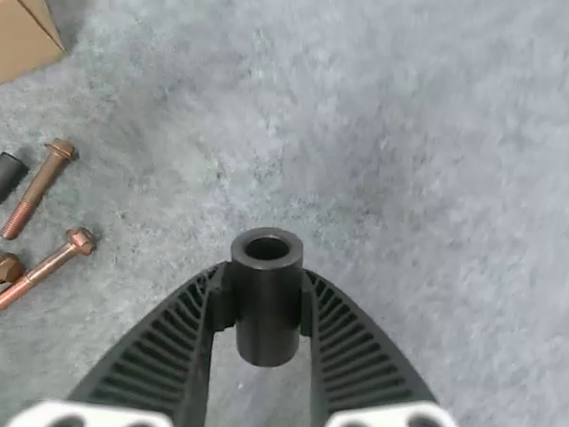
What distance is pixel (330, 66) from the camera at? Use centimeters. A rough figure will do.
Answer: 32
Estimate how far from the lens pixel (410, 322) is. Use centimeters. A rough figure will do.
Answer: 28
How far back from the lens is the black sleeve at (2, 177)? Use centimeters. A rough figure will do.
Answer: 29
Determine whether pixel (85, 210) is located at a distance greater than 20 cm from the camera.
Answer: Yes.
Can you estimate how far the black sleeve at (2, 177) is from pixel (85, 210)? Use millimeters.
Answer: 55
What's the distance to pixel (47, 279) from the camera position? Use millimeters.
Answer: 291
